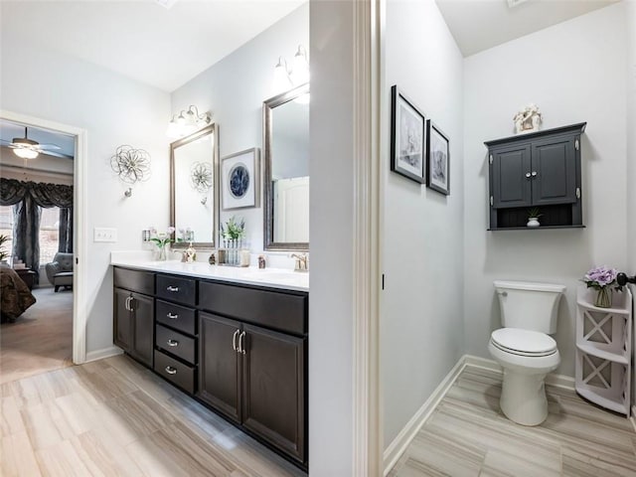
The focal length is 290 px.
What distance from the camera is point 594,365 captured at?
1.86 m

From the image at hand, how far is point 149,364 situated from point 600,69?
362cm

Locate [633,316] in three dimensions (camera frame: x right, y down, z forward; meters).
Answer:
(1.74, 0.43, 1.59)

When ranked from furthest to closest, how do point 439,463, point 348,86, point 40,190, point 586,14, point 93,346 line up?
point 40,190
point 93,346
point 586,14
point 439,463
point 348,86

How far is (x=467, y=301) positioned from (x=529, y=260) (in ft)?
1.76

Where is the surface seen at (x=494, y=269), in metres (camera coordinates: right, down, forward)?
(1.37, 0.24, 2.22)

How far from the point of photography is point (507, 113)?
85.4 inches

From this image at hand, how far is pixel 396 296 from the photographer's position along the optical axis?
1.32m

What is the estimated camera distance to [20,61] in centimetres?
220

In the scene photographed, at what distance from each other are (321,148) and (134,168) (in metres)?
2.52

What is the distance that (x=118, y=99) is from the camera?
2.70 m

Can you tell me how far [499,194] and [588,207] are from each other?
51cm

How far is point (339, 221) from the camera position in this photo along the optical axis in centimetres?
98

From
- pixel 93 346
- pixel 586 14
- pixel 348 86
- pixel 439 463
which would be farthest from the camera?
pixel 93 346

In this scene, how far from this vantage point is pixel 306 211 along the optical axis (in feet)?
6.25

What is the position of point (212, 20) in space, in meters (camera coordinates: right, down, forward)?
(-0.76, -1.58, 2.07)

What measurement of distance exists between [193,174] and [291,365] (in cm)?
225

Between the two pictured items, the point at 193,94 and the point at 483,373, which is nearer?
the point at 483,373

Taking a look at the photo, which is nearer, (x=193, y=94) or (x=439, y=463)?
(x=439, y=463)

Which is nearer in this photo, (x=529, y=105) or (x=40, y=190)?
(x=529, y=105)

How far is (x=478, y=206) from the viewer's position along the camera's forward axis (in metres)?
2.30

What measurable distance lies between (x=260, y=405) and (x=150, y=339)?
120cm

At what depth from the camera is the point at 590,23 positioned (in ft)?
6.07
